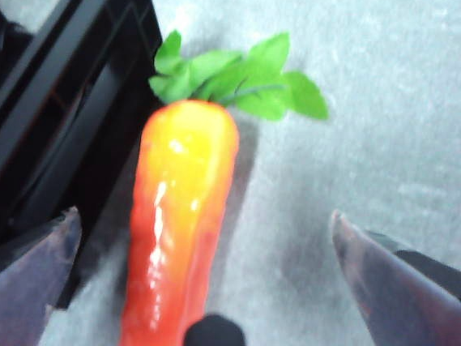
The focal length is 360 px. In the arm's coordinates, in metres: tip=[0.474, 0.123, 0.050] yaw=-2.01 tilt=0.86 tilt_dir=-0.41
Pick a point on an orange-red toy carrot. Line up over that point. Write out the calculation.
Orange-red toy carrot: at (178, 209)
Spot straight below the gripper: (207, 221)
Offset right in the image ≈ -0.010 m
Offset up in the image ≈ 0.003 m
Image right, in the arm's axes = (cos(yaw), sin(yaw)) = (cos(-2.01), sin(-2.01)) = (-0.425, -0.905)
Image up, in the arm's axes = (-sin(yaw), cos(yaw)) = (0.905, -0.425)
Move = offset right × image right + offset up × image up = -0.010 × (-0.425, -0.905) + 0.003 × (0.905, -0.425) = (0.007, 0.008) m
Goal = tip + move = (0.474, 0.123) + (0.007, 0.008) = (0.481, 0.131) m
Length of the move = √(0.007² + 0.008²) = 0.011 m
Lined up already (within 0.02 m)? 0.011 < 0.02, so yes
